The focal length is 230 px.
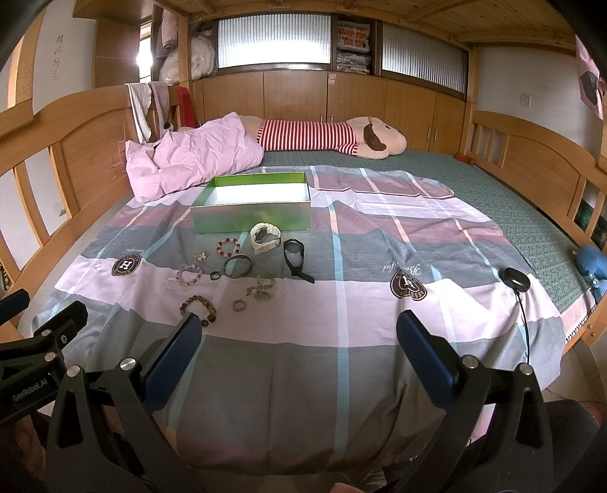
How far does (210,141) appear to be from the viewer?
0.796 m

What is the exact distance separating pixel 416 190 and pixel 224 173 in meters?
0.707

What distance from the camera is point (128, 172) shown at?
0.643 metres

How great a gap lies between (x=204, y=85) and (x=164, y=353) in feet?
5.079

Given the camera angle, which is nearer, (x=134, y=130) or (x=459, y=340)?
(x=459, y=340)

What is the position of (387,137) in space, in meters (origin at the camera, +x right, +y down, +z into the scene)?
(0.457, -0.572, 1.072)

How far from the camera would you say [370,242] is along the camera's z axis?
496mm

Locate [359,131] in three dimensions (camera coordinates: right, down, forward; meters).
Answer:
(0.313, -0.602, 1.090)

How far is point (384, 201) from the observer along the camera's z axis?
664 millimetres

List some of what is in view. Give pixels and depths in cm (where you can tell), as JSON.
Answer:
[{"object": "black watch", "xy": [295, 255], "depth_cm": 46.0}, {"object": "dark bangle", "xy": [238, 266]}, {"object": "cable", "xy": [516, 283]}, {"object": "white watch", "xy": [266, 235], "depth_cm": 51.0}, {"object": "empty green box", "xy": [252, 207], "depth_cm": 49.1}, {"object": "pink bead bracelet", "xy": [189, 274]}]

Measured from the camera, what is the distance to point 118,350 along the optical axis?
25.4 cm

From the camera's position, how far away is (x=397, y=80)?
111.3 centimetres

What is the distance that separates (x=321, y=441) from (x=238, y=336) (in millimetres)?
187

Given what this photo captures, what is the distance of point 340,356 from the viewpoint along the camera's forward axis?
0.947ft

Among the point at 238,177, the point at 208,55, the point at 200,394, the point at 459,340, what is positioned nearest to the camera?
the point at 200,394

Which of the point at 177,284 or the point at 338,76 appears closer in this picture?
the point at 177,284

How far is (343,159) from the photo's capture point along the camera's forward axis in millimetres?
1040

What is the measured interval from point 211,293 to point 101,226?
53.8 centimetres
